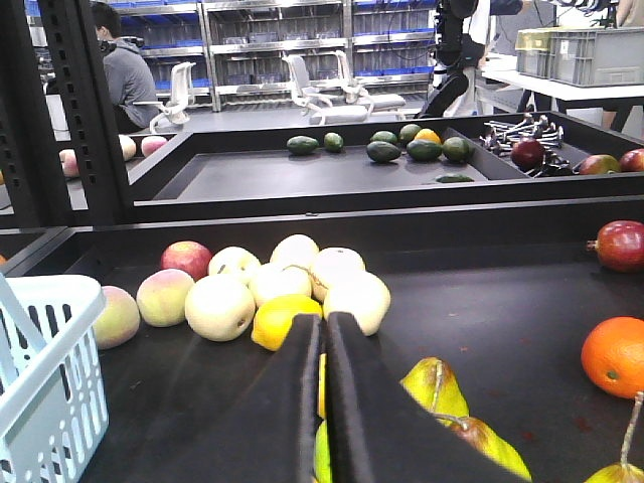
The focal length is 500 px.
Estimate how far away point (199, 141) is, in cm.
160.7
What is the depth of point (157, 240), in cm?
84.6
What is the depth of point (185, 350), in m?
0.621
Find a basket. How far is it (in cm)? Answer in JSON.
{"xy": [52, 397], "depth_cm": 38.5}
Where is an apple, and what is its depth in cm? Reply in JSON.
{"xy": [219, 304], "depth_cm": 60.4}
